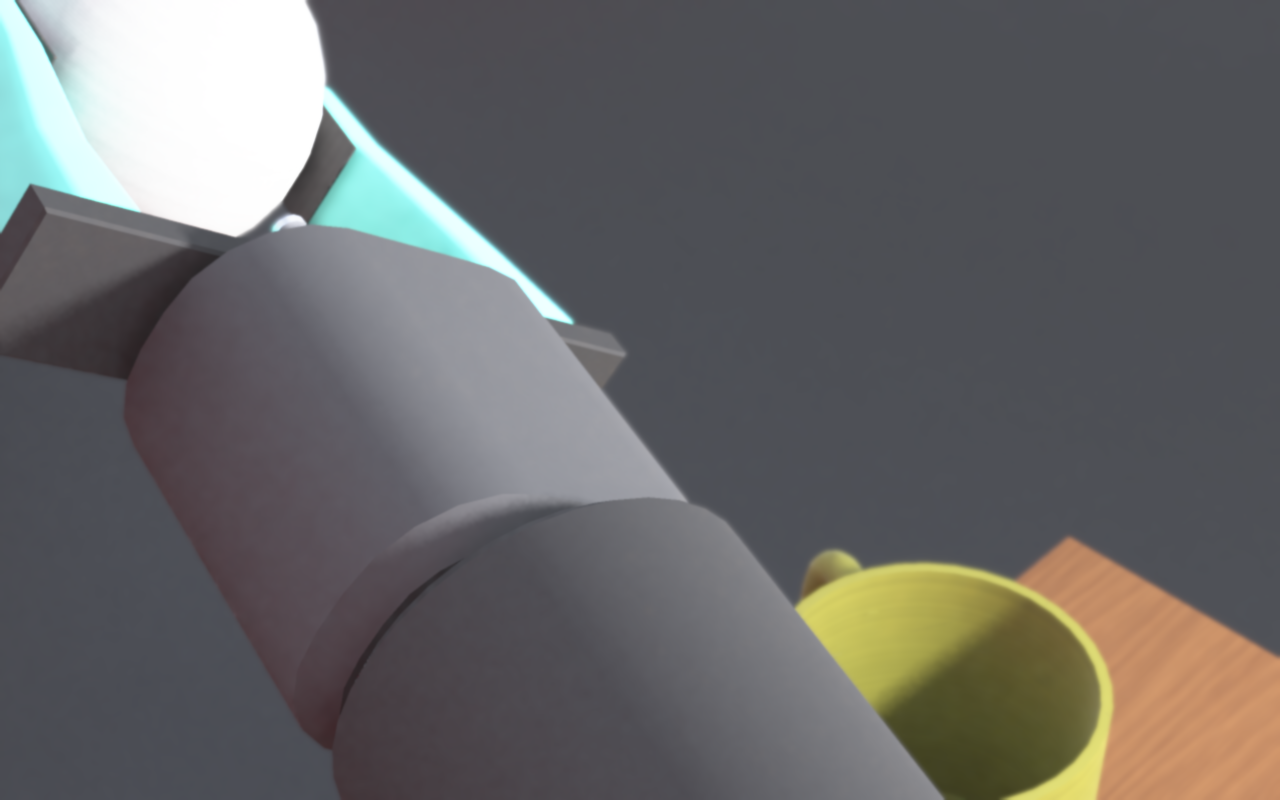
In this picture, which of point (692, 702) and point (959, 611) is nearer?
point (692, 702)

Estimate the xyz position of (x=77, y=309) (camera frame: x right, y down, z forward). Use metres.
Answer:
(-0.073, -0.012, 0.341)

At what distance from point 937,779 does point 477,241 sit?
41.0 cm

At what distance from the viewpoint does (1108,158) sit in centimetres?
217.1

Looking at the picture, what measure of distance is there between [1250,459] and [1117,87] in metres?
0.49

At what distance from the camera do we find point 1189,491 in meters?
1.85

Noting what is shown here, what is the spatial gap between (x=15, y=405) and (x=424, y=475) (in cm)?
164.1

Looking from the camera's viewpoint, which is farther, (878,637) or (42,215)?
(878,637)

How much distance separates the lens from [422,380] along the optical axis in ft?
1.07

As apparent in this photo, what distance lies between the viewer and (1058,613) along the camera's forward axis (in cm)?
71.7

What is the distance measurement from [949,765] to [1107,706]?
0.10 m

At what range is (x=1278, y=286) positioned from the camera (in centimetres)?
204.0

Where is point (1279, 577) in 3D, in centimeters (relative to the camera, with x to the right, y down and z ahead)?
(43.3, 12.0, 178.6)

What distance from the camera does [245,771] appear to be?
1.63 metres

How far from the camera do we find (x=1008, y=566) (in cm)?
178.9

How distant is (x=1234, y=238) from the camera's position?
82.18 inches

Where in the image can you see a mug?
[968, 675]

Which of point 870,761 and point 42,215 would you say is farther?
point 42,215
